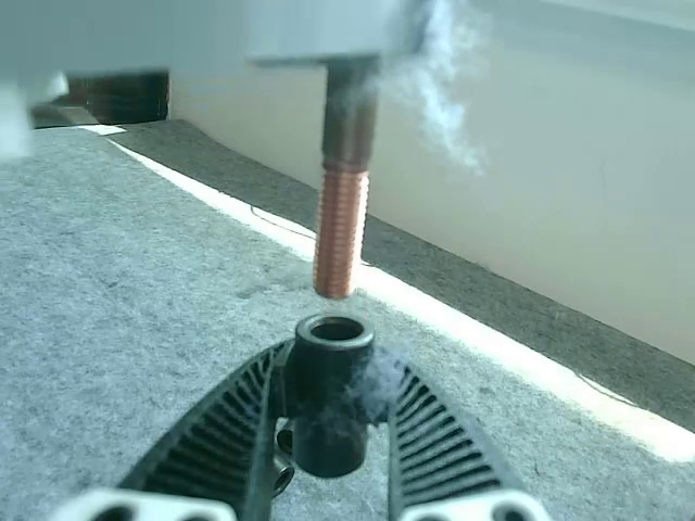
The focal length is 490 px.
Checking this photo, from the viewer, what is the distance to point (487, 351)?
377mm

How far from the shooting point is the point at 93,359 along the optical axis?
0.292 metres

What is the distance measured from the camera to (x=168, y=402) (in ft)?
0.902

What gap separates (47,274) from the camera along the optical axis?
356 mm

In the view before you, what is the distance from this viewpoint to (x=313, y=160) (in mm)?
604

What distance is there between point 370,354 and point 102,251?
356 mm

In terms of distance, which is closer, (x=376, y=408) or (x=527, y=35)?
(x=376, y=408)

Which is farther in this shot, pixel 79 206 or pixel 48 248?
pixel 79 206

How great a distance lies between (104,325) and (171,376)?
0.218ft

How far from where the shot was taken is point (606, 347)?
415 millimetres

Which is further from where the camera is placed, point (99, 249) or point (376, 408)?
point (99, 249)

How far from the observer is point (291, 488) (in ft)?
0.797

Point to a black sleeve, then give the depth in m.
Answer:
[330,406], 0.107 m

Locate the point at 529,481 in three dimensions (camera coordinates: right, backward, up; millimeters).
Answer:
(95, -275, -123)

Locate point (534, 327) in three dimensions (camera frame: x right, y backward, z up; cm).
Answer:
(15.0, -42.2, -5.7)

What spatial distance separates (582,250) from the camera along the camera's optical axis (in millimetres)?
446

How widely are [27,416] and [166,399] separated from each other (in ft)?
0.218

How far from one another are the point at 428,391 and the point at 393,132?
18.04 inches
